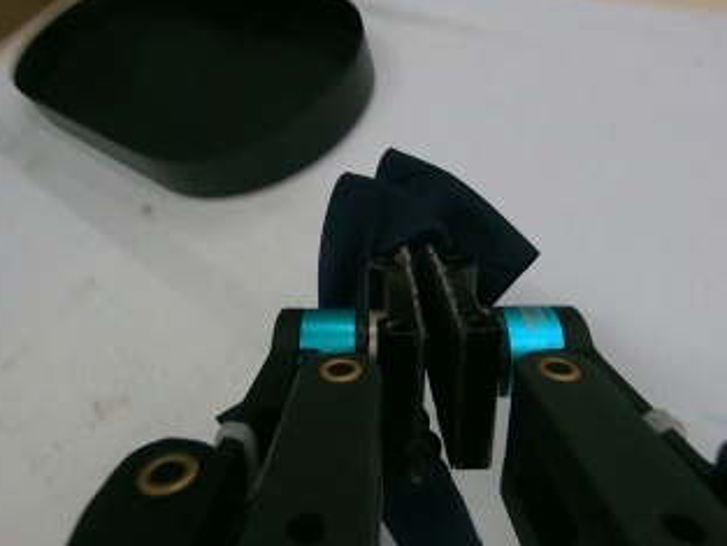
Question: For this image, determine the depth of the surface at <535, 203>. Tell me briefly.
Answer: The surface at <535, 203> sits about 22.0 cm away.

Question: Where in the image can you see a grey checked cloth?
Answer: This photo doesn't show any grey checked cloth.

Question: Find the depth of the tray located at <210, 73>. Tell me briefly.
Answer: The depth is 34.6 cm.

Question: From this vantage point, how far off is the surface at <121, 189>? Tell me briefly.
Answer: Estimated at 30.2 cm.

